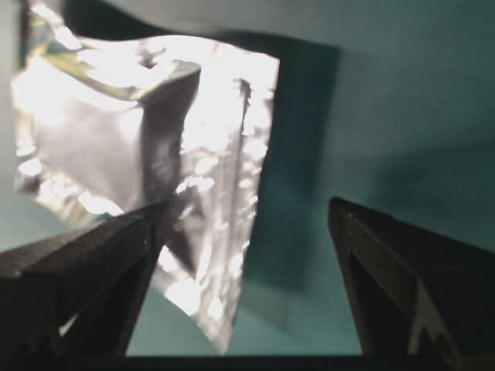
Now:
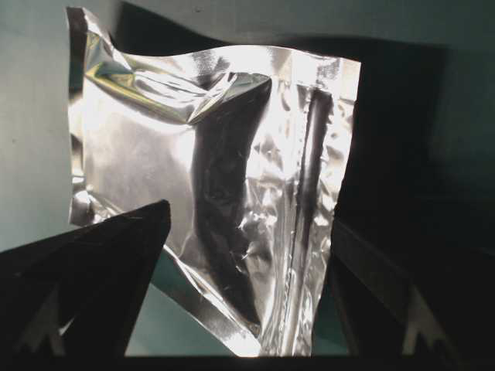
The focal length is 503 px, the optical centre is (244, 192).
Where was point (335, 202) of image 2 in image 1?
[260, 168]
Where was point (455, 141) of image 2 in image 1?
[348, 120]
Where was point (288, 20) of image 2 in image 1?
[221, 15]
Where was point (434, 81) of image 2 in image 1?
[333, 73]
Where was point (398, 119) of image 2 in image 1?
[307, 101]
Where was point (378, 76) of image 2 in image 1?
[292, 66]
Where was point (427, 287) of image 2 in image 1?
on the gripper
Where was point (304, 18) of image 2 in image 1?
[233, 15]
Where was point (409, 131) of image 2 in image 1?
[315, 111]
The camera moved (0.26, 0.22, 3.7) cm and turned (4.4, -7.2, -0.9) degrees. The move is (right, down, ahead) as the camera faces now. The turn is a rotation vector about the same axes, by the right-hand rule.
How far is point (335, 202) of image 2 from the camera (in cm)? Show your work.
In image 1: (260, 168)
Lens distortion: small
Without the rotation = (260, 168) rotated by (-4.4, 7.2, 0.9) degrees = (324, 207)
Parallax in x = 324 - 335 = -11 px
Pixels from centre = 324 - 244 = 80 px
Depth = (focal length × move right - pixels from centre × move ahead) / parallax = (503 × 0.26 - 80 × 3.7) / (-11) = (130.78 - 296) / (-11) = -165.22 / (-11) = 15.0 cm
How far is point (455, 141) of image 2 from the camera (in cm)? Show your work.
In image 1: (348, 120)
Lens distortion: small
Without the rotation = (348, 120) rotated by (-4.4, 7.2, 0.9) degrees = (416, 159)
Parallax in x = 416 - 455 = -39 px
Pixels from centre = 416 - 244 = 172 px
Depth = (focal length × move right - pixels from centre × move ahead) / parallax = (503 × 0.26 - 172 × 3.7) / (-39) = (130.78 - 636.4) / (-39) = -505.62 / (-39) = 13.0 cm
